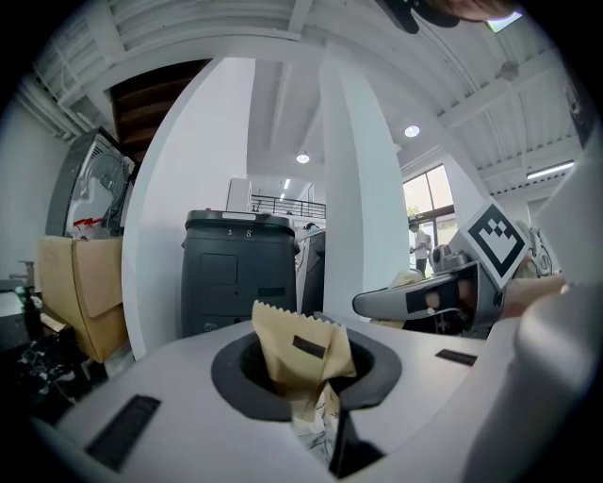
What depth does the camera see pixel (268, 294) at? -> about 22.9 inches
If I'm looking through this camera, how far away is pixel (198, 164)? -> about 31.1 inches
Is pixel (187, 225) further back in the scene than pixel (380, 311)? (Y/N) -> Y
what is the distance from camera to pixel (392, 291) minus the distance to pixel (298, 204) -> about -246.2 inches
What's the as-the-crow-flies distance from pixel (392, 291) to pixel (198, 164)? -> about 47.2 inches
